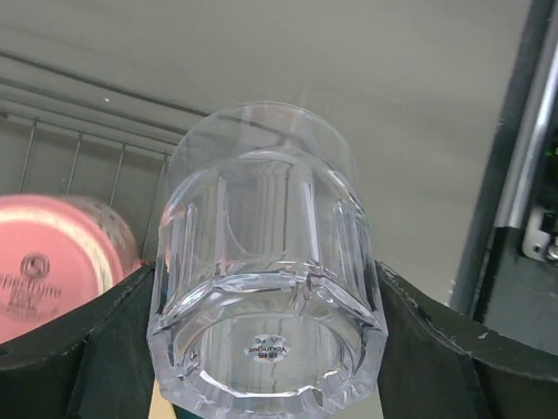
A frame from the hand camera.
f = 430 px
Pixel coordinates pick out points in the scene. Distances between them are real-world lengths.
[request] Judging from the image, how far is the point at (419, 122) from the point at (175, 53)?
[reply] Estimated: 21cm.
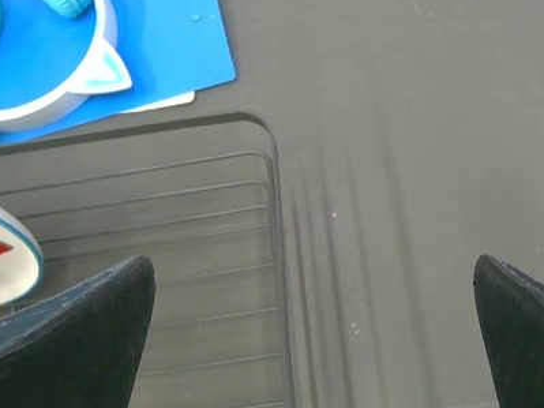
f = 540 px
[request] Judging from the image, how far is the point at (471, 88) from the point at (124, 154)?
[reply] Estimated: 29cm.
